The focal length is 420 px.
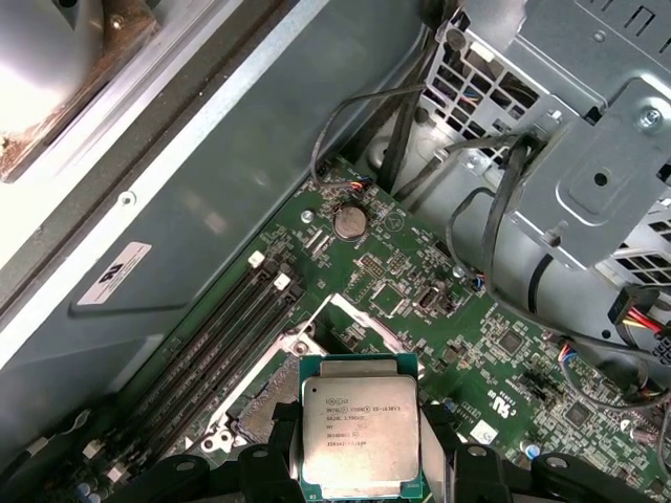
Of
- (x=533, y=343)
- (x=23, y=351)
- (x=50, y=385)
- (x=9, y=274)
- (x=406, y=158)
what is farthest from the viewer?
(x=406, y=158)

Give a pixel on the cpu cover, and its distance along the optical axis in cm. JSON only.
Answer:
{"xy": [363, 321], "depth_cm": 25.7}

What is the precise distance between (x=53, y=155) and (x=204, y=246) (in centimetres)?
16.9

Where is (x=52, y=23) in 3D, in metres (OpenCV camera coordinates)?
(-0.180, -0.149, 0.261)

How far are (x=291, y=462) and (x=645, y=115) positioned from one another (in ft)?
0.665

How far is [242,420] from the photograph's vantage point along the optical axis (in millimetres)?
252

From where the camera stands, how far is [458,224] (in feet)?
0.899

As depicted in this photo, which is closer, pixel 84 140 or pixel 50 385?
pixel 50 385

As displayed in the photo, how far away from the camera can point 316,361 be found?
15.7 centimetres

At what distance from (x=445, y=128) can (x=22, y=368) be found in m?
0.259

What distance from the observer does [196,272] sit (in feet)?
0.752

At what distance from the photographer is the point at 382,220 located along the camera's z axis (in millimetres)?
262

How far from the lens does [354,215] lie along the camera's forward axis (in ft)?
0.846

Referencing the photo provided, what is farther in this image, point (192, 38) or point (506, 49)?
point (192, 38)

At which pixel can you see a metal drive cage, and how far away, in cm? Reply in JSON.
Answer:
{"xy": [586, 156], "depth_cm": 17.9}

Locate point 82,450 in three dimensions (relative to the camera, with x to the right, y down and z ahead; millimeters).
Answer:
(-158, 120, 255)

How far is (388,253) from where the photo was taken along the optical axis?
260 mm

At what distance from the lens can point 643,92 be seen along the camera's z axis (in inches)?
7.15

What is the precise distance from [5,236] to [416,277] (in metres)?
0.284
